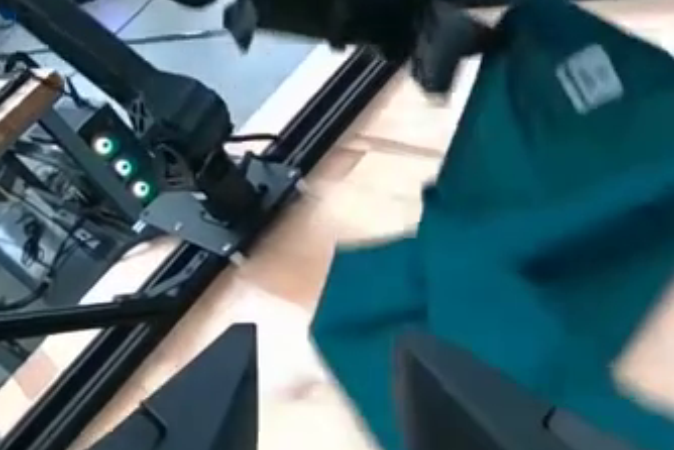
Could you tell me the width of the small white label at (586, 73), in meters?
0.040 m.
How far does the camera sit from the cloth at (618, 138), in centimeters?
49.9 cm.
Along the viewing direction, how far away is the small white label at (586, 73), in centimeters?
50.5 cm.
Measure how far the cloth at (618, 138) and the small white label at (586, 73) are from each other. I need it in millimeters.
56 mm.
